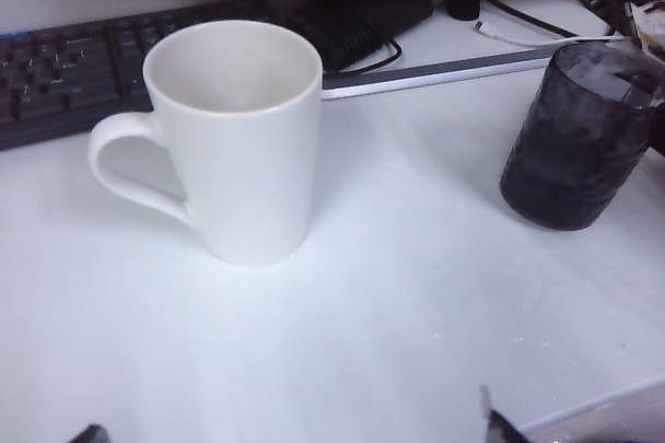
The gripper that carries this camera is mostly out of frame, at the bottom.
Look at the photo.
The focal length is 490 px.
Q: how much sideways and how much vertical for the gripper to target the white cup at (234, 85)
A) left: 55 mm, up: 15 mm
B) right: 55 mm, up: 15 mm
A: A
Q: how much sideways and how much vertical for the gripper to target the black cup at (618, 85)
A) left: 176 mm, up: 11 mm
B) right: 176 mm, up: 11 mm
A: B
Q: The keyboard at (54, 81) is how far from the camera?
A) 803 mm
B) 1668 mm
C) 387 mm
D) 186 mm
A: C
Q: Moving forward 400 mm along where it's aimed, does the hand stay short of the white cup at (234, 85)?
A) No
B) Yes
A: A
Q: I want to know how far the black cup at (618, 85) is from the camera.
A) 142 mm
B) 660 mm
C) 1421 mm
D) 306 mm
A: D
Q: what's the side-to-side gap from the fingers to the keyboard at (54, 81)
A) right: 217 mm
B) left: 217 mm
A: B
